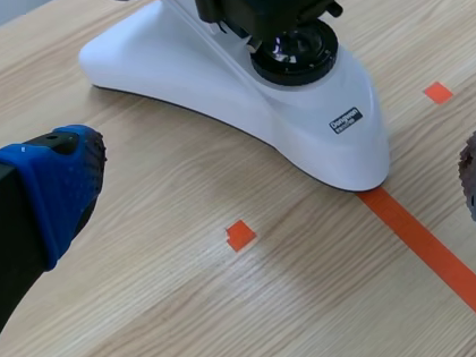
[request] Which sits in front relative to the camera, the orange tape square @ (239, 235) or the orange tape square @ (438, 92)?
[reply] It's the orange tape square @ (239, 235).
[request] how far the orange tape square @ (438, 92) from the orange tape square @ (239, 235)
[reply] Roughly 0.213 m.
